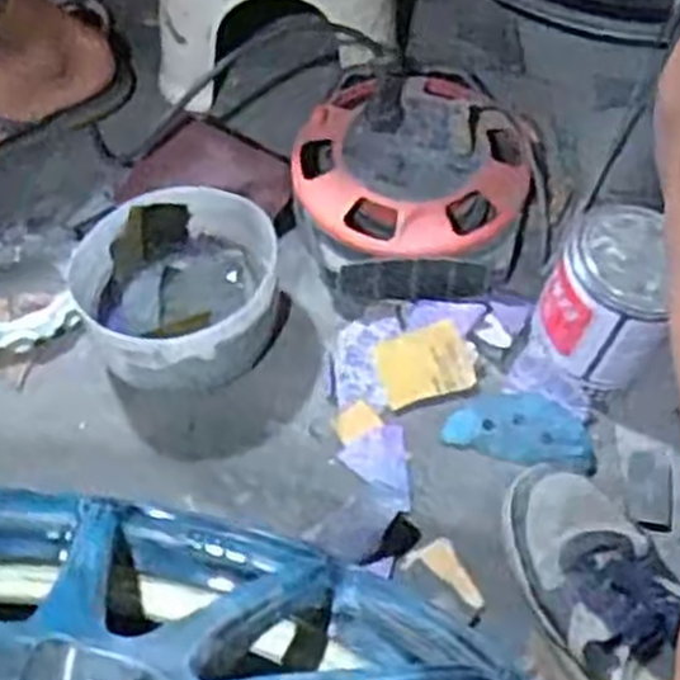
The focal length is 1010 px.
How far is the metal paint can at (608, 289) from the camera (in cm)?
80.3
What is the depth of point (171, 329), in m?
0.775
